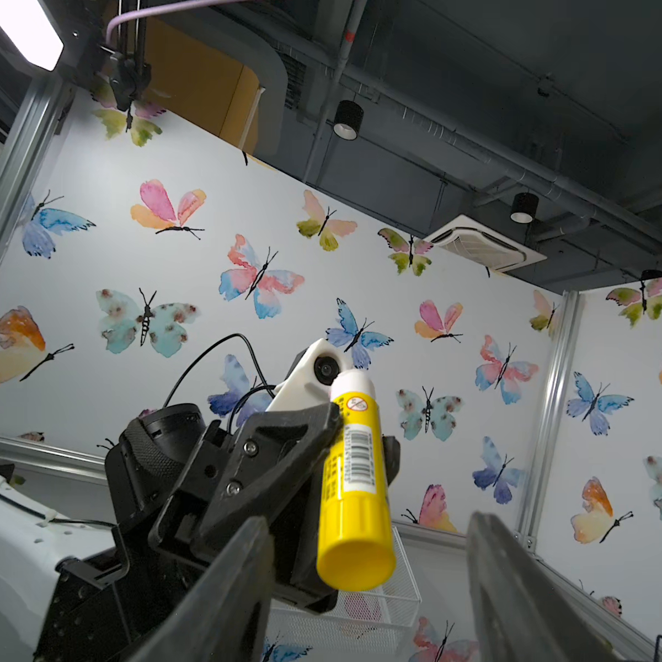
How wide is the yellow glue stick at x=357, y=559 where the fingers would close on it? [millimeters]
approx. 23 millimeters
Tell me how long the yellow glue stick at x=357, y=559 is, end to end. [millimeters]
approx. 95 millimeters
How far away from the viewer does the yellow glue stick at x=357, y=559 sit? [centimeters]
approx. 11.5 centimeters
